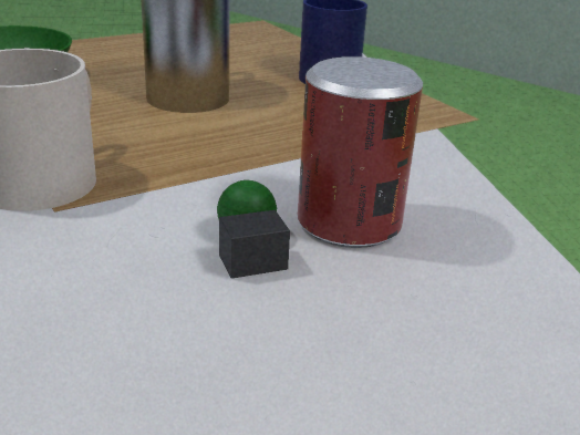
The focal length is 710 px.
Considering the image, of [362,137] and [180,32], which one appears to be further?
[180,32]

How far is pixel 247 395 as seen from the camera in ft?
1.131

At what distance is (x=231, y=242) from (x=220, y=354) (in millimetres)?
76

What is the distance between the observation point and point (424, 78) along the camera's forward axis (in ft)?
9.450

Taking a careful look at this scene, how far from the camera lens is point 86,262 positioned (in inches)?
17.35

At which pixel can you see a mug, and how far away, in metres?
(331,30), 0.724 metres

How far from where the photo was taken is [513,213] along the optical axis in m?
0.527

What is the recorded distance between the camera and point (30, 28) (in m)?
0.773

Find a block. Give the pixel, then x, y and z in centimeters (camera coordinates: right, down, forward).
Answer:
[254, 244], at (-2.2, 1.6, 42.6)

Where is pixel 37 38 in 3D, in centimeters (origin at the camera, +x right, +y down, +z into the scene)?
(-27.5, -19.5, 77.2)

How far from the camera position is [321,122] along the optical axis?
43.7 cm

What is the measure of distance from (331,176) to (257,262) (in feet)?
0.237

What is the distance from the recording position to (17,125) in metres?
0.463

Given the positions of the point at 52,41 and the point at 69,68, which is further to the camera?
the point at 52,41

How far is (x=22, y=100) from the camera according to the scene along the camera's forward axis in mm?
457

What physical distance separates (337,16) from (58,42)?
0.299 m

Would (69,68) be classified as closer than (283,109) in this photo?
Yes

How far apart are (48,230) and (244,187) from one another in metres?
0.136

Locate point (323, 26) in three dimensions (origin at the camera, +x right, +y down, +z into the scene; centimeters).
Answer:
(3.4, -19.5, 72.4)
